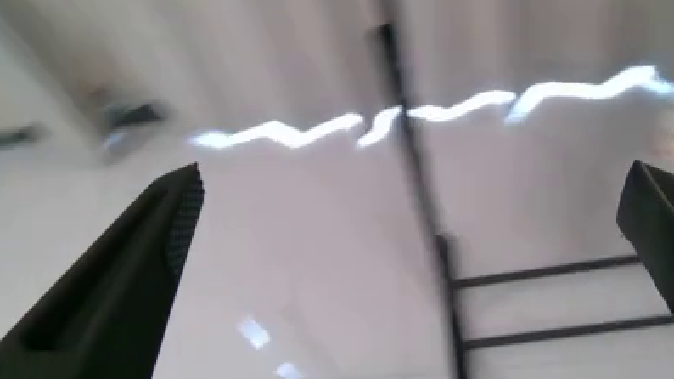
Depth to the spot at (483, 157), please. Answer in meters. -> about 1.351 m
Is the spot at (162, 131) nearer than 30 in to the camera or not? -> no
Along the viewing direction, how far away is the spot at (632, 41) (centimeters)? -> about 130.1 cm
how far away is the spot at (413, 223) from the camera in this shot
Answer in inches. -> about 51.0 in
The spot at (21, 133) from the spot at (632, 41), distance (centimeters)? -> about 177.2 cm
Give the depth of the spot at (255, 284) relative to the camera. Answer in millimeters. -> about 1297 mm
